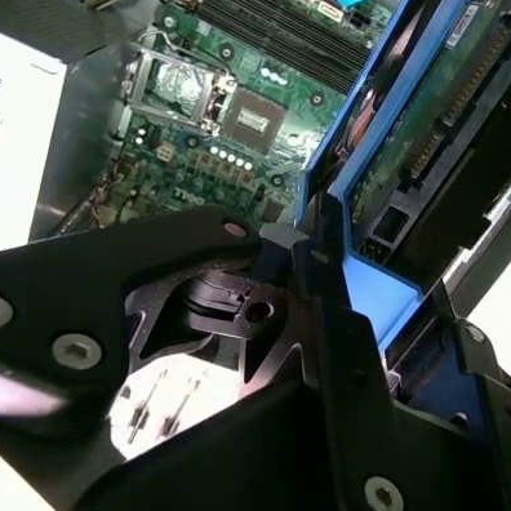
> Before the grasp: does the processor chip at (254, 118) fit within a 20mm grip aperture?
No
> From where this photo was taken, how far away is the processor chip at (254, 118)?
40.2cm
